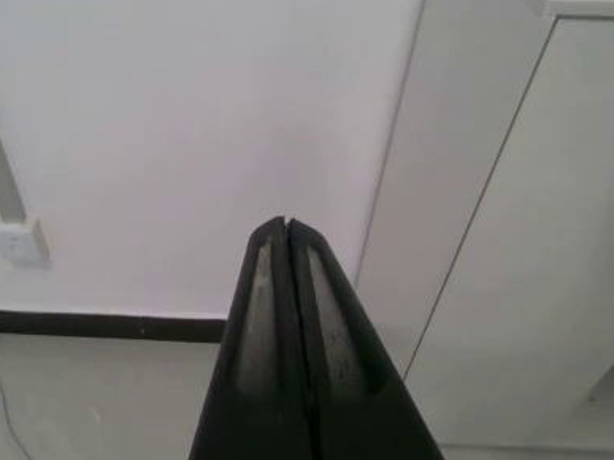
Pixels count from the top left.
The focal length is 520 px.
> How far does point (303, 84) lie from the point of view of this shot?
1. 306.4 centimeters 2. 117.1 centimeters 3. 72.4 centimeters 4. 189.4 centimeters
3
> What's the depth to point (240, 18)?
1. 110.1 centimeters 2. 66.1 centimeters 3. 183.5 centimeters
2
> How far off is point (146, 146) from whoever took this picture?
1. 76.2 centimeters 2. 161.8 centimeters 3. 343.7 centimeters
1
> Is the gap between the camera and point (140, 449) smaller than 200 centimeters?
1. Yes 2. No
1
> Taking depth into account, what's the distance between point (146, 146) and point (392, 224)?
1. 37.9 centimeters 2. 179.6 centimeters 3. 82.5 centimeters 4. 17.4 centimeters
1
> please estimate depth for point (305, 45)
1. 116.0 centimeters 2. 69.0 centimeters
2
